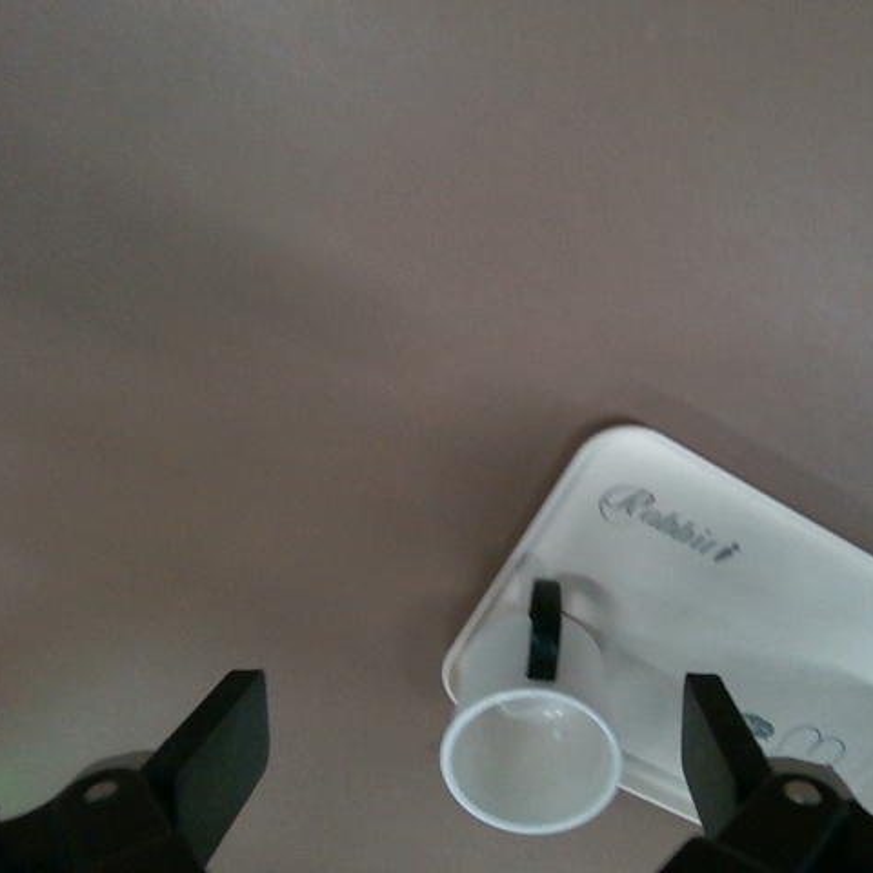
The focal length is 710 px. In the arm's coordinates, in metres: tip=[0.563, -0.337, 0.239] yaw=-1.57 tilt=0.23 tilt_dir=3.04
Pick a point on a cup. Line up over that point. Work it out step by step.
Cup: pixel (531, 753)
Where the gripper would land: (509, 419)
Gap right in the picture ≈ 0.011 m
Gap up in the picture ≈ -0.199 m
Picture right, in the arm's axes = (cos(yaw), sin(yaw)) = (cos(-1.57), sin(-1.57)) = (0.001, -1.000)
Picture up, in the arm's axes = (-sin(yaw), cos(yaw)) = (1.000, 0.001)
Move = gap right × picture right + gap up × picture up = 0.011 × (0.001, -1.000) + (-0.199) × (1.000, 0.001) = (-0.199, -0.011) m
Goal = tip + move = (0.563, -0.337) + (-0.199, -0.011) = (0.364, -0.348) m
Length of the move = √((-0.199)² + (-0.011)²) = 0.199 m
Lined up before moving (within 0.02 m)? 0.199 ≥ 0.02, so no
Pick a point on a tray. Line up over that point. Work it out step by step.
Tray: pixel (853, 672)
Where the gripper would land: (509, 419)
Gap right in the picture ≈ 0.214 m
Gap up in the picture ≈ -0.166 m
Picture right, in the arm's axes = (cos(yaw), sin(yaw)) = (cos(-1.57), sin(-1.57)) = (0.001, -1.000)
Picture up, in the arm's axes = (-sin(yaw), cos(yaw)) = (1.000, 0.001)
Move = gap right × picture right + gap up × picture up = 0.214 × (0.001, -1.000) + (-0.166) × (1.000, 0.001) = (-0.166, -0.214) m
Goal = tip + move = (0.563, -0.337) + (-0.166, -0.214) = (0.397, -0.551) m
Length of the move = √((-0.166)² + (-0.214)²) = 0.271 m
Lined up before moving (within 0.02 m)? 0.271 ≥ 0.02, so no
